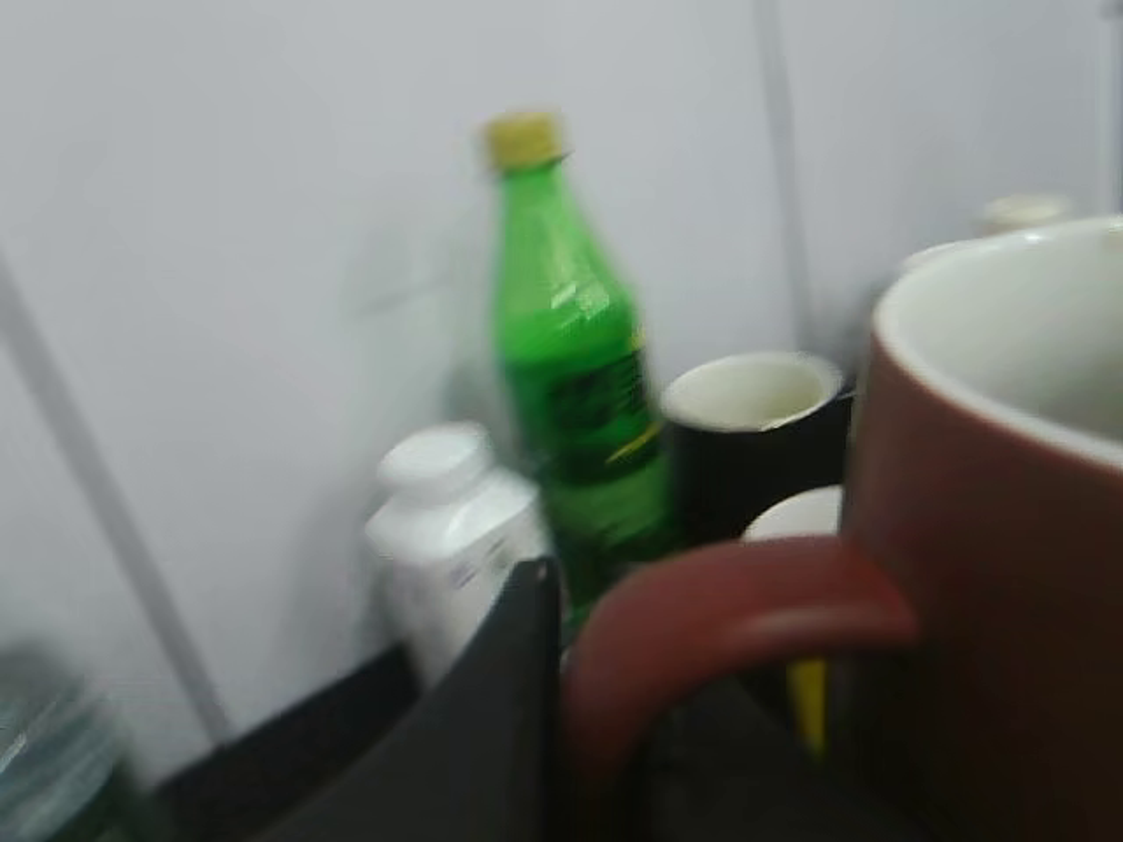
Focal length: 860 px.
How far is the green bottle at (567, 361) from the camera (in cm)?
33.9
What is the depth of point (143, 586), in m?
0.341
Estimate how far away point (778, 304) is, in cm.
54.3
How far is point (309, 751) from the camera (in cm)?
36.3
